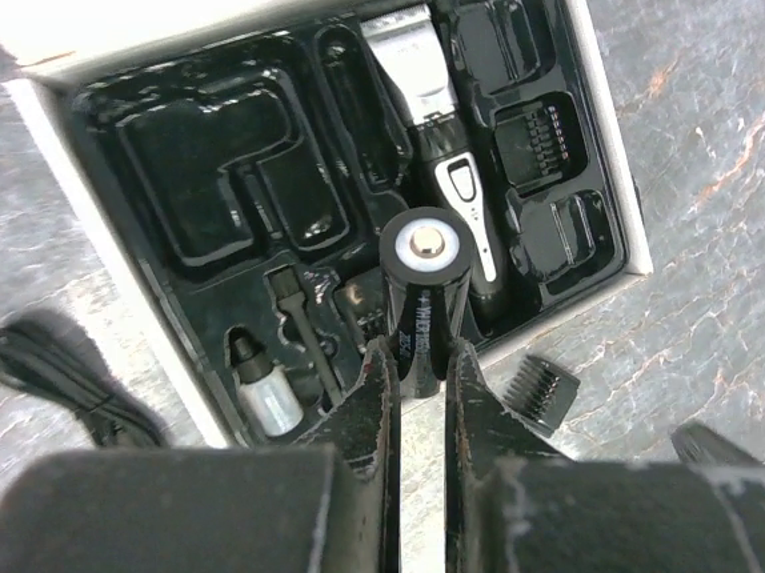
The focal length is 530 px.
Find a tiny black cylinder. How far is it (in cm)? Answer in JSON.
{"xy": [424, 285], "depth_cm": 10.3}
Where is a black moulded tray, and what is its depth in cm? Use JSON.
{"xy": [247, 157], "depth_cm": 27.6}
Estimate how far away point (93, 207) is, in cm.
21.6
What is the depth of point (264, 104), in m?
0.277
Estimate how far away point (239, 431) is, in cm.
25.5
